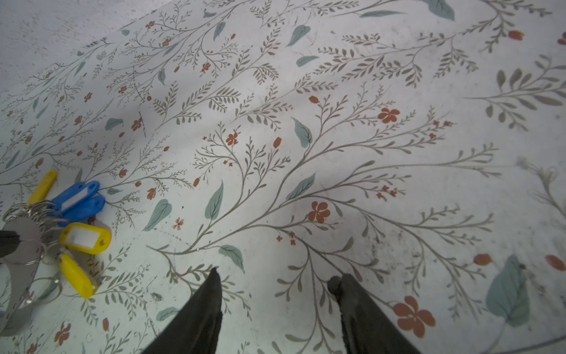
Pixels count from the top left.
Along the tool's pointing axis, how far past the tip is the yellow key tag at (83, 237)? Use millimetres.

84mm

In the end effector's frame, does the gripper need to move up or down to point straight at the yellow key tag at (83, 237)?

down

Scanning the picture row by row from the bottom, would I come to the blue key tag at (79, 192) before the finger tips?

no

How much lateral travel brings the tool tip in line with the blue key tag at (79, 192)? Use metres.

left by 0.22m

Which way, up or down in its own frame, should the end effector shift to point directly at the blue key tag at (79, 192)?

down

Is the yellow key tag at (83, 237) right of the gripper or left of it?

left

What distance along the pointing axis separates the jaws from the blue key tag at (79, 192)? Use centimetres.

12cm

